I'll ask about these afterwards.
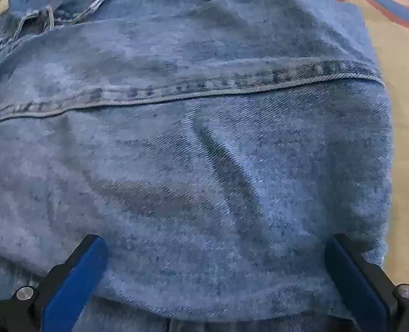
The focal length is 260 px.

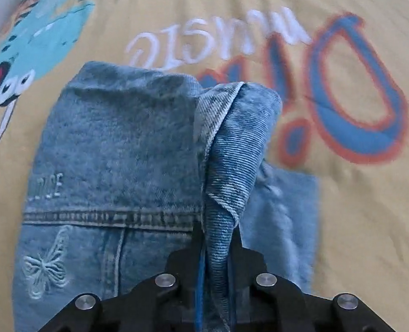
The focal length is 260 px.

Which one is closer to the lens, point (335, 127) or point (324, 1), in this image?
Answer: point (335, 127)
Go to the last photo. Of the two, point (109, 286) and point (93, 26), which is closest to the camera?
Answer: point (109, 286)
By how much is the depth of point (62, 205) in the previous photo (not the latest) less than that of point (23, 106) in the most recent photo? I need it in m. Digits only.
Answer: 0.292
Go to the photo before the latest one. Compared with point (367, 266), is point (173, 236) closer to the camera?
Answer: no
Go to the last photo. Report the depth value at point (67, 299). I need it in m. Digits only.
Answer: 0.155
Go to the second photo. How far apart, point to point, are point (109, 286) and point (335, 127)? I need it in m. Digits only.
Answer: 0.244
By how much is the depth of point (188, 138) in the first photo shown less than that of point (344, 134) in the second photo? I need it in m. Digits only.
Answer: 0.110
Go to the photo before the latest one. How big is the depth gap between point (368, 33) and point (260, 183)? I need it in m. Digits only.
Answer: 0.032
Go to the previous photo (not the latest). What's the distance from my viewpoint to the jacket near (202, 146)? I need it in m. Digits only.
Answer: 0.119
